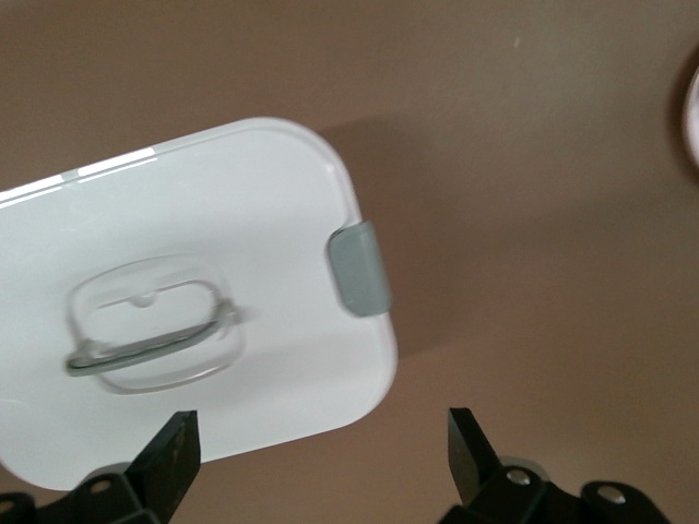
<question>Is the box near [217, 209] more distant from the camera than 0.16 m? True or false?</question>
<answer>true</answer>
<question>Determine whether the point at [416, 401] is positioned farther from the camera than the grey latch near [358, 269]. True or false?</question>
<answer>true</answer>
<question>What's the depth to the point at [350, 486]? In metres, please.</question>
<answer>0.518 m</answer>
<question>From the camera's point of view, how much farther is the point at [404, 485] than the point at [115, 479]? In metres, please.</question>
<answer>0.410 m</answer>
<question>Along the viewing direction, how far away is the point at [73, 142]? In metres, please.</question>
<answer>0.426 m</answer>
<question>Distance of the point at [113, 218] from the lens? In metres, please.</question>
<answer>0.289 m</answer>
<question>Camera distance of the point at [336, 251]? In metres, please.</question>
<answer>0.291 m</answer>
